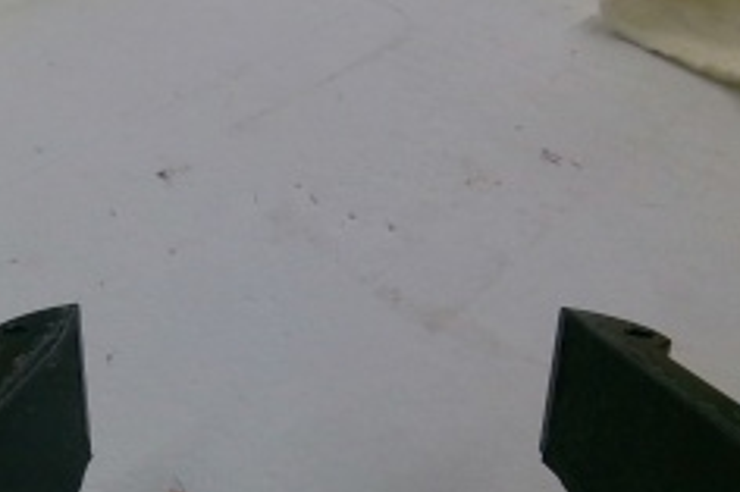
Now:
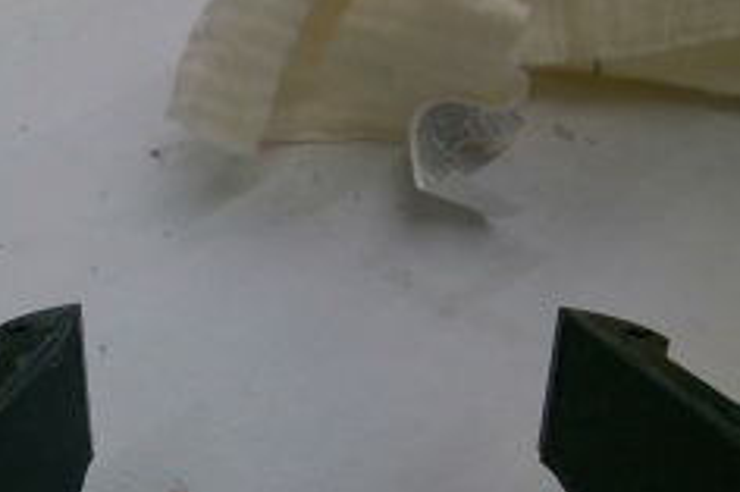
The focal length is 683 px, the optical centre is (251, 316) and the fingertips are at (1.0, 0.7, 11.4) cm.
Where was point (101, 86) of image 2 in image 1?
[113, 110]
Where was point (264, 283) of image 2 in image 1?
[262, 298]
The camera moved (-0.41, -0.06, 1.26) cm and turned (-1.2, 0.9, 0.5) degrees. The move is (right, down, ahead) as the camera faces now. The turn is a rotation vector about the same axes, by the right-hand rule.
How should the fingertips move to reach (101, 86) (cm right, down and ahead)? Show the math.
Match in image 1: (113, 110)
Lens distortion: small
Without the rotation = (113, 110) rotated by (1.2, -0.9, -0.5) degrees = (99, 95)
Shift in y = 95 - 86 = 9 px, too small to triangulate
Depth ≈ 28.1 cm
Right of the camera = (x - centre x) · depth / focal length = (101 - 251) · 28.1 / 683 = -6.2 cm
Down from the camera = (y - centre y) · depth / focal length = (86 - 316) · 28.1 / 683 = -9.5 cm
From the fingertips = (right, down, depth) - fingertips = (-6.2, -9.5, 28.1) - (1.0, 0.7, 11.4) = (-7.2, -10.2, 16.7) cm
Between the fingers? no
